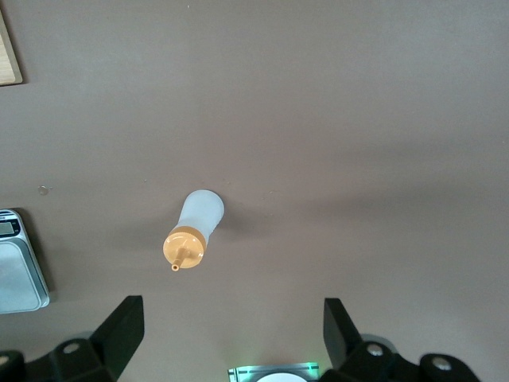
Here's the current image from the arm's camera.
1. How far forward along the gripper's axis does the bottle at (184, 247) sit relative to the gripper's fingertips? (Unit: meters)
0.229
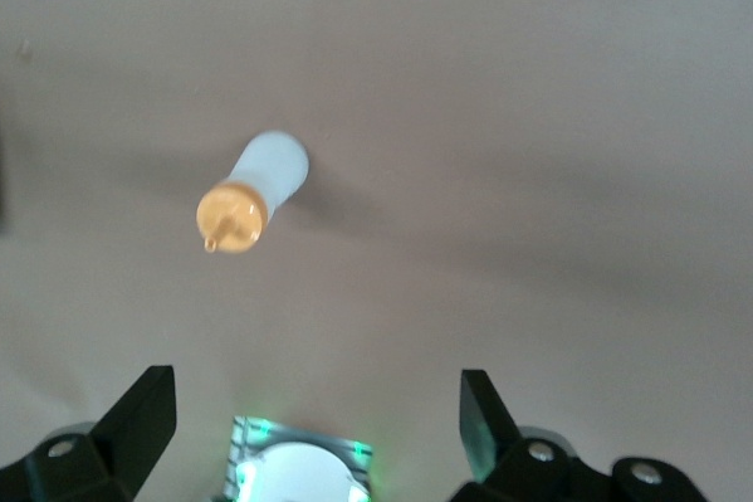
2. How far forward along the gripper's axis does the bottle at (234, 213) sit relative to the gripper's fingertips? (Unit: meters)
0.216
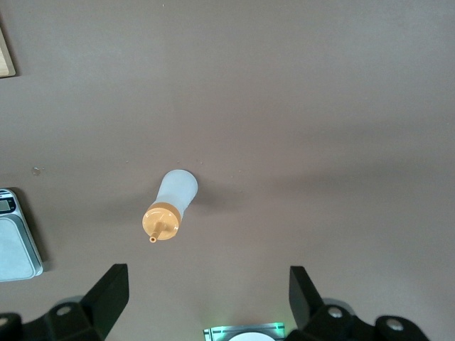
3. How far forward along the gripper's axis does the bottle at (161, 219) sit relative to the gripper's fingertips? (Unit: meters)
0.228
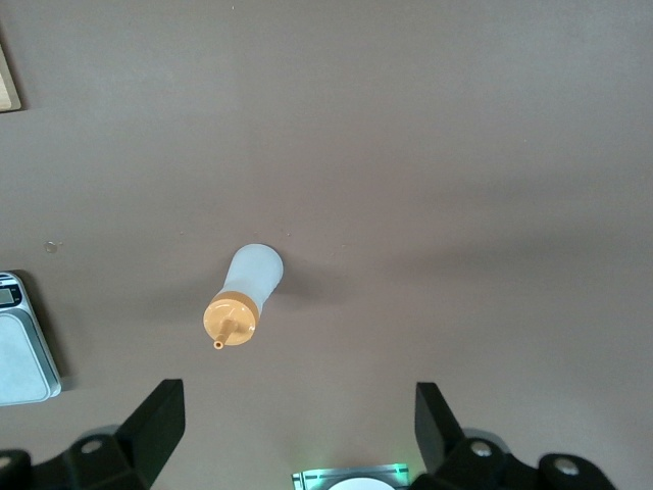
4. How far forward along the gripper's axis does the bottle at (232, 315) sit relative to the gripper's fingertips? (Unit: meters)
0.227
